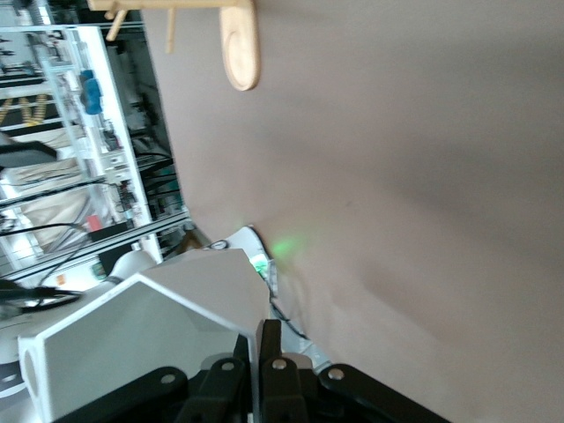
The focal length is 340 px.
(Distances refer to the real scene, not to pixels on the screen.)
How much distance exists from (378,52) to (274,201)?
1.588 feet

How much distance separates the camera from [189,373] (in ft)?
0.576

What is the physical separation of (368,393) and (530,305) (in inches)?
17.43

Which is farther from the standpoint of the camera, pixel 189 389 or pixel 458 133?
pixel 458 133

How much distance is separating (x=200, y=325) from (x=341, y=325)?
0.705 meters

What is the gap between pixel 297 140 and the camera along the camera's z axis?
736 millimetres

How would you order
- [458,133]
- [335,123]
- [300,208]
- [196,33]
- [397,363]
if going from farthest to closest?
[196,33], [300,208], [397,363], [335,123], [458,133]

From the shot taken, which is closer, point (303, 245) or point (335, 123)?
point (335, 123)

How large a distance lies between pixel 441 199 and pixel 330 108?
257 mm

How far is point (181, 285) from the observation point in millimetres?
150

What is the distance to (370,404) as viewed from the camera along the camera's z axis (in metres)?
0.094

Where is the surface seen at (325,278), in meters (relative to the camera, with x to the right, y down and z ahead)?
(0.099, 0.158, 0.817)

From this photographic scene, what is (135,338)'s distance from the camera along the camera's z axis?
163mm

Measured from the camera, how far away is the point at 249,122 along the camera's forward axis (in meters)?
0.881

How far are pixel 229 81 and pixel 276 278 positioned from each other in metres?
0.585

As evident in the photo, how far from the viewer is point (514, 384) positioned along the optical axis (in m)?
0.485

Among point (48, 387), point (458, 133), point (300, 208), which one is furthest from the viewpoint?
point (300, 208)

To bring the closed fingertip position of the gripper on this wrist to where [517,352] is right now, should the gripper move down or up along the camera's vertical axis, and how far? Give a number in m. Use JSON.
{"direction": "down", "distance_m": 0.132}

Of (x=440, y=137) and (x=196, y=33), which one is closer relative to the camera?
(x=440, y=137)

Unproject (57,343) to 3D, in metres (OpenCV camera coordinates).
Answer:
(-0.096, 0.055, 0.143)

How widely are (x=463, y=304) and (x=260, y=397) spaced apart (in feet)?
1.648

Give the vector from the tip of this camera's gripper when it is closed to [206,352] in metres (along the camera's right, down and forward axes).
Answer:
(-0.030, 0.014, 0.015)

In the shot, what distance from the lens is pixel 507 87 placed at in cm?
37.5

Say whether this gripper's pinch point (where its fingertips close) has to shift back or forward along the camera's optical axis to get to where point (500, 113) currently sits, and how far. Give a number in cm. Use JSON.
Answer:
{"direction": "forward", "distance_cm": 22.5}

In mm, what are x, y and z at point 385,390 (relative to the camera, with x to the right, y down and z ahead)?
(30, 53, 101)

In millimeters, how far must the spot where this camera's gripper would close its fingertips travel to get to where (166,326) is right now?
50

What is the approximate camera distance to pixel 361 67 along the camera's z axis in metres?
0.532
